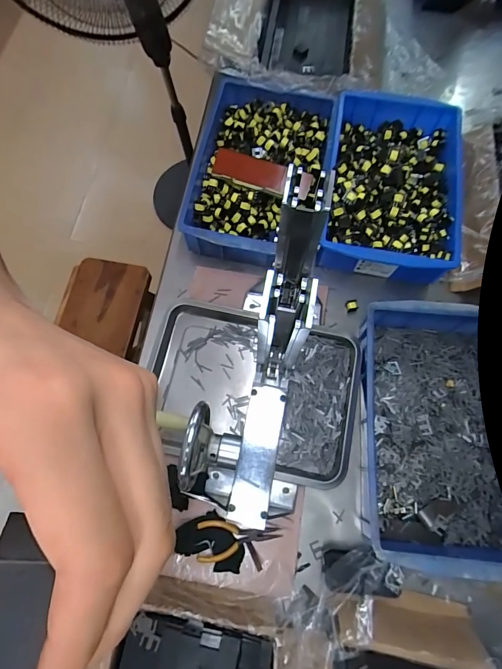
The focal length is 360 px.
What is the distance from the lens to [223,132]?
717 millimetres

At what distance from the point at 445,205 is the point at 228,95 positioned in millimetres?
468

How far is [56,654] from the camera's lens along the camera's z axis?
9.9cm

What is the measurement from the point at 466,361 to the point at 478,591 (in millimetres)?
333

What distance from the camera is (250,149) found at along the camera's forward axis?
681 millimetres

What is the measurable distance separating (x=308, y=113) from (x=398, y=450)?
63.6cm

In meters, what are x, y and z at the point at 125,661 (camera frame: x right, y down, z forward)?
(-0.161, 0.419, 0.466)

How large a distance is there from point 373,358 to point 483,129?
0.49m

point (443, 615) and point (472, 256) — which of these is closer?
point (443, 615)

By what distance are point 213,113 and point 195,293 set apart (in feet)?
1.21

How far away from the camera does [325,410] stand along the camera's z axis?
23.22 inches

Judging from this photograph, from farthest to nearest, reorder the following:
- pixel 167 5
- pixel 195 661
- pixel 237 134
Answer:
pixel 167 5
pixel 237 134
pixel 195 661

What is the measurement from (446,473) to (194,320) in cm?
46.2

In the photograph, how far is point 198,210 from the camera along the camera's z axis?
66.0cm

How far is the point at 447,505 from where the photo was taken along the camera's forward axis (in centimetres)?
52.0

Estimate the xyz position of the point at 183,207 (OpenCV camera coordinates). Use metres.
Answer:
(-0.124, -0.234, 0.667)

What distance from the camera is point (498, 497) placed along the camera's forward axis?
1.761 feet

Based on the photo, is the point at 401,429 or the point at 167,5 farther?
the point at 167,5

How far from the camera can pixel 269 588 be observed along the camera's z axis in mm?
516

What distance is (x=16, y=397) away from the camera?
0.314 ft

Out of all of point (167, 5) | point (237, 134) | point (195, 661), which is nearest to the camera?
point (195, 661)

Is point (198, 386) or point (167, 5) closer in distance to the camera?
point (198, 386)

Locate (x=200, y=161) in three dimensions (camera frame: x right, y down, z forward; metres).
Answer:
(-0.097, -0.330, 0.696)
